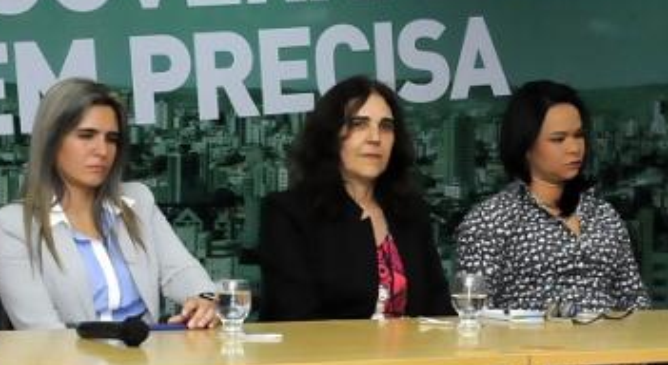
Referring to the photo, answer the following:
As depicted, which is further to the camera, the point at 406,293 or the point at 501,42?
the point at 501,42

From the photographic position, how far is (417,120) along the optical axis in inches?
238

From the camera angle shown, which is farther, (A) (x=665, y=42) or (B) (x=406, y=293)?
(A) (x=665, y=42)

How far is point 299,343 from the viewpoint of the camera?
11.2 feet

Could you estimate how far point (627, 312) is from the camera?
4.09 metres

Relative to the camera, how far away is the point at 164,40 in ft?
18.6

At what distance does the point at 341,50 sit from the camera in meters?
5.90

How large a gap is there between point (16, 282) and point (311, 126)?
36.0 inches

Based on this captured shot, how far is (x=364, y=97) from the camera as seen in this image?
4517 mm

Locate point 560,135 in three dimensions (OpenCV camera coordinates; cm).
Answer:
(60, -12, 465)

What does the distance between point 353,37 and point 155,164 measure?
0.80 m

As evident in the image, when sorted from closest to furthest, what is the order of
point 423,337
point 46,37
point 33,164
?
point 423,337
point 33,164
point 46,37

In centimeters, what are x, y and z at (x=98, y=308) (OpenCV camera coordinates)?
(-56, 30, 420)

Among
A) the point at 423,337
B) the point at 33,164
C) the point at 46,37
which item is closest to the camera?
the point at 423,337

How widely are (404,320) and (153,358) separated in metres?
0.99

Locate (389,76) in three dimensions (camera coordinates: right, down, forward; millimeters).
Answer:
(187, -357, 5981)

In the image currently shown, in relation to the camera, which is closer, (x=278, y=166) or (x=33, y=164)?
(x=33, y=164)

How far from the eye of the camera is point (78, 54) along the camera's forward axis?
5544 millimetres

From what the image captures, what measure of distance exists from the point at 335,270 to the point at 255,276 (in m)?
1.50

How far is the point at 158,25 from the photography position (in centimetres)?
565

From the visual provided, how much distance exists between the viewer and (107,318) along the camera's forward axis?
13.8 ft

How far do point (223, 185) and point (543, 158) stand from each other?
1450mm
